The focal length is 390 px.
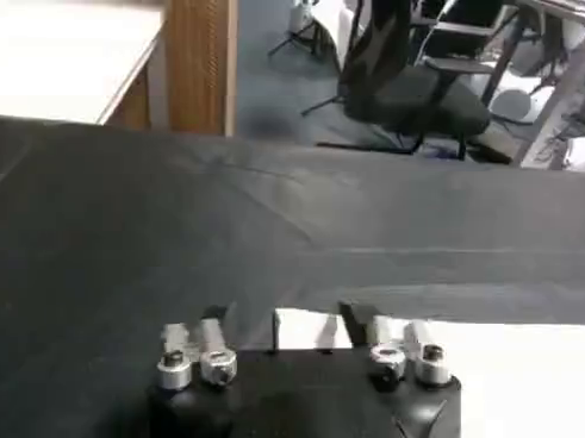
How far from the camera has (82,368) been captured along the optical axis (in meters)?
0.189

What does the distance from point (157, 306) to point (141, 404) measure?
57 mm

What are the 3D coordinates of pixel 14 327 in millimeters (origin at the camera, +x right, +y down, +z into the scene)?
(-147, 58, 199)

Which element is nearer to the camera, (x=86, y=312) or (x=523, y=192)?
(x=86, y=312)

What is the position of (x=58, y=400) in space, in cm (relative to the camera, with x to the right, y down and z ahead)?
(-10.9, 8.5, 17.6)

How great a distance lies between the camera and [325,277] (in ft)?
0.862

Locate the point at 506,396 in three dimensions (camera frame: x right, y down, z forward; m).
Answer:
(0.115, 0.096, 0.216)

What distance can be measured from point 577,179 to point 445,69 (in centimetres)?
92.6

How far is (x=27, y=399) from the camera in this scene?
0.174m

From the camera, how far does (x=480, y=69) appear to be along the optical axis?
4.045 ft

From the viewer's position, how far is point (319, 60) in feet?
10.582

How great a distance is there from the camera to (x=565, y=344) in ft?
0.825

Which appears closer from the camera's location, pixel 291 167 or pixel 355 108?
pixel 291 167

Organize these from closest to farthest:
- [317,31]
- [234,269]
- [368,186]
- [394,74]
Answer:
[234,269] → [368,186] → [394,74] → [317,31]

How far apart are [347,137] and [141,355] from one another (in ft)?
7.006

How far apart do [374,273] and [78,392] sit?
18.8cm

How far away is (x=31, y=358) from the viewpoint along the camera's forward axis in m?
0.188

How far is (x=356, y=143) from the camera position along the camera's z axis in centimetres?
219.1

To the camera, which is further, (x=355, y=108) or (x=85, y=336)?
(x=355, y=108)

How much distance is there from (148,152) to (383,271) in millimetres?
222

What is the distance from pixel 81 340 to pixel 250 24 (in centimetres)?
401.6

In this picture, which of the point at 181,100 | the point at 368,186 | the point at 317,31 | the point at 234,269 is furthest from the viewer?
the point at 317,31

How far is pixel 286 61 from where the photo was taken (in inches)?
121.75
